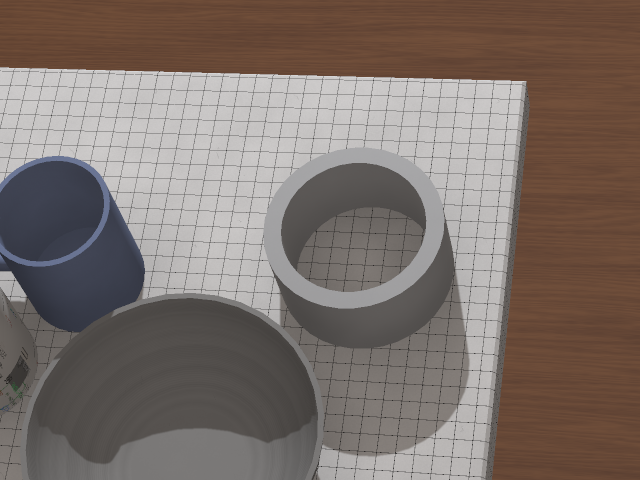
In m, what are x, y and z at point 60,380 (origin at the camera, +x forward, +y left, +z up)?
(1.062, 0.134, -0.072)

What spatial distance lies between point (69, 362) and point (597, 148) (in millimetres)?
1135

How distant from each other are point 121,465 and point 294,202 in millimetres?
164

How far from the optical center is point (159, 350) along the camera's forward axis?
1082mm

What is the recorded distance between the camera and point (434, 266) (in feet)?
3.453

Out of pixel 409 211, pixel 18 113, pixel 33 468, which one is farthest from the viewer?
pixel 18 113

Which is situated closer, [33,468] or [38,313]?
[33,468]

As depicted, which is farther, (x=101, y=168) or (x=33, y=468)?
(x=101, y=168)

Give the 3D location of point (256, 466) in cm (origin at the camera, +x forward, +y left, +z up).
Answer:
(105.7, 3.3, -11.6)

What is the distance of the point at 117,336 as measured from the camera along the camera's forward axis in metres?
1.073

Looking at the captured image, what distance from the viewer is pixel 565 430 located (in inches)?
77.46

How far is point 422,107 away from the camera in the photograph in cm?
114.9

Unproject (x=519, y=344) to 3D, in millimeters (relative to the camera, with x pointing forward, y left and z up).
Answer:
(2018, -195, -102)

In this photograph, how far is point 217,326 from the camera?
3.516 ft

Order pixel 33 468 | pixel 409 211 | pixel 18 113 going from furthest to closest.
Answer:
1. pixel 18 113
2. pixel 409 211
3. pixel 33 468

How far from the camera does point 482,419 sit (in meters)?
1.054

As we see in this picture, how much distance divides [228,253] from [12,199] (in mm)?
122

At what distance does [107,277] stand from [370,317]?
142 mm

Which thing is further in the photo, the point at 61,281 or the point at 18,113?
the point at 18,113

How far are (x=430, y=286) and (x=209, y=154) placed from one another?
6.66 inches

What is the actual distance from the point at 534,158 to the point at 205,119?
0.988 meters

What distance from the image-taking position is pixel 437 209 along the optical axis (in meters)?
1.061

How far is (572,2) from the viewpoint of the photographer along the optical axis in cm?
219.8
